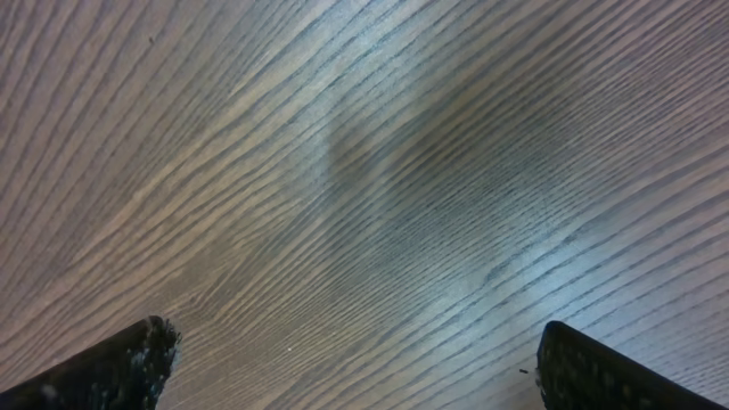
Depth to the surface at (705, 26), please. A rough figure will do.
roughly 16 centimetres
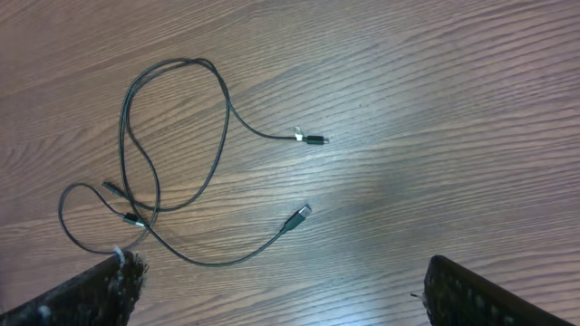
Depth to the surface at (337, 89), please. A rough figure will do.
roughly 38 centimetres
